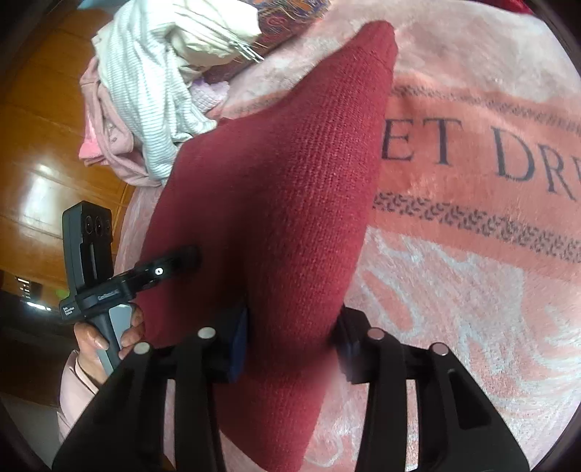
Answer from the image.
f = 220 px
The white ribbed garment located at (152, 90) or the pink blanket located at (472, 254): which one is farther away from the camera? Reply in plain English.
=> Of the white ribbed garment located at (152, 90) and the pink blanket located at (472, 254), the one with the larger depth is the white ribbed garment.
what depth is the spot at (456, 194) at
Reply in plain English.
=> The spot at (456, 194) sits 102 mm from the camera.
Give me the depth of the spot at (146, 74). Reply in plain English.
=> The spot at (146, 74) sits 199 mm from the camera.
